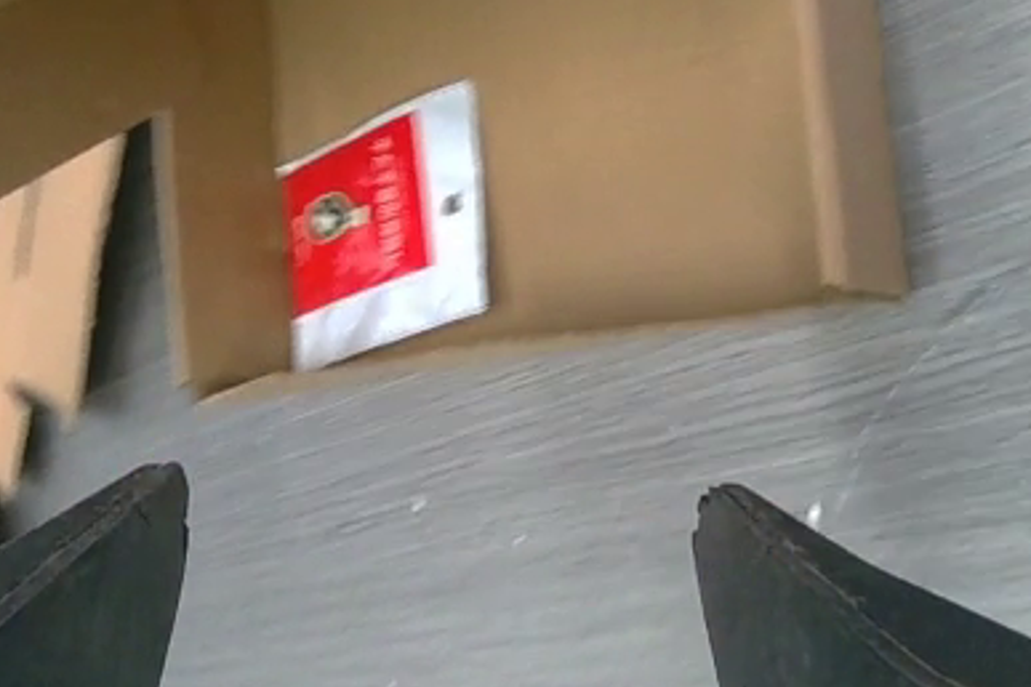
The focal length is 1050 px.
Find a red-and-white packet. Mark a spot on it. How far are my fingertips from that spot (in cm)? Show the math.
Where the fingertips would meet: at (437, 498), depth ≈ 14.9 cm
Red-and-white packet: at (384, 206), depth ≈ 41.7 cm
Ahead = object depth − fingertip depth = 41.7 − 14.9 = 26.8 cm
Right of the fingertips ≈ -2.6 cm
Down from the fingertips ≈ -8.4 cm
Straight-line distance = √(ahead² + right² + down²) = √(26.8² + (-2.6)² + (-8.4)²) = 28.2 cm
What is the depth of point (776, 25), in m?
0.321
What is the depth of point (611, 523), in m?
0.360
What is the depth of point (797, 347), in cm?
31.9
